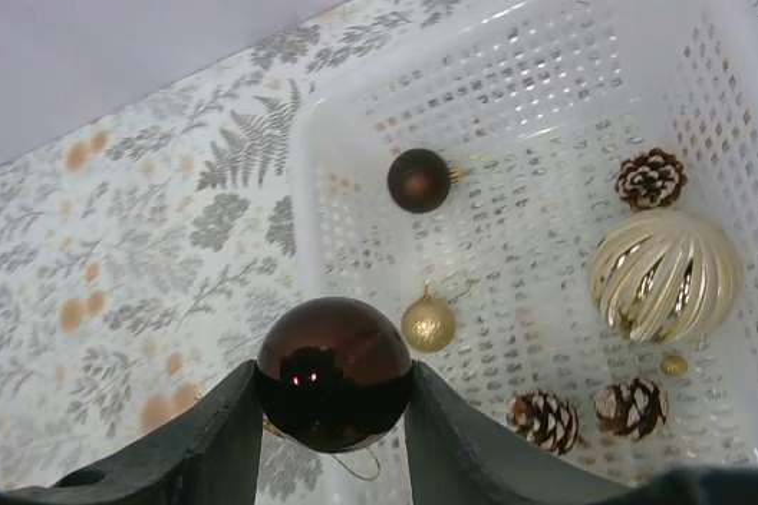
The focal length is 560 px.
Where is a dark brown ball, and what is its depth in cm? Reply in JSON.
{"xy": [419, 172], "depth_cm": 40.2}
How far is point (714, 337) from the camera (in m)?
0.338
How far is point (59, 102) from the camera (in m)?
0.648
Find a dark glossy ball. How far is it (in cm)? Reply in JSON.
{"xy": [333, 376], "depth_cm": 12.0}
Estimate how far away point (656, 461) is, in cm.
33.9
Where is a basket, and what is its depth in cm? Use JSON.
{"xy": [543, 89], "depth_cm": 39.8}
